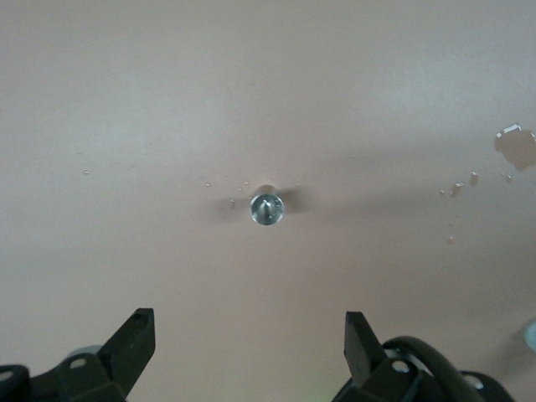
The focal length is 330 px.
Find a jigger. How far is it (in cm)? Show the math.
Pixel: (268, 208)
Opposite edges: (250, 205), (284, 205)
Span in pixels = 284 − 250 = 34 px
Physical span ≈ 4.9 cm
Depth = focal length × physical span / span in pixels = 330 × 4.9 / 34 = 47.6 cm
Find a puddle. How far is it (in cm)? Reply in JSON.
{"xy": [516, 144], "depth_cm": 56.7}
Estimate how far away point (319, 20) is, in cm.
52.5
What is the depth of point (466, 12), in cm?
52.5
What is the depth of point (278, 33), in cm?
52.8
